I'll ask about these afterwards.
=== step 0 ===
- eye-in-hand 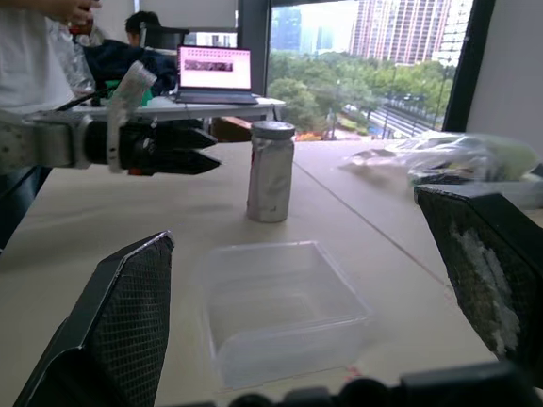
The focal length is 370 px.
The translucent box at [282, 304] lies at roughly 32cm from the camera.
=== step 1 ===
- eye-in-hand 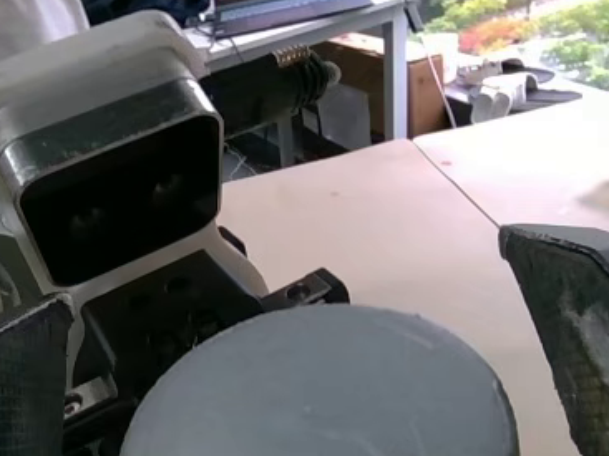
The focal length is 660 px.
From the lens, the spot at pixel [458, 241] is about 51cm away.
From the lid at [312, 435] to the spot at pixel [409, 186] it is 54cm.
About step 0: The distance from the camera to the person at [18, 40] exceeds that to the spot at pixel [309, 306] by 55cm.
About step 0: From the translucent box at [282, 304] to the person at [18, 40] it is 96cm.
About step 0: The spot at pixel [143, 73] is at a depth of 39cm.
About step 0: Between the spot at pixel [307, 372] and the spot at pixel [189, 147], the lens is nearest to the spot at pixel [307, 372].
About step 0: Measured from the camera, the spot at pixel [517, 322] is 7cm away.
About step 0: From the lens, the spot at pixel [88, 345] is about 6cm away.
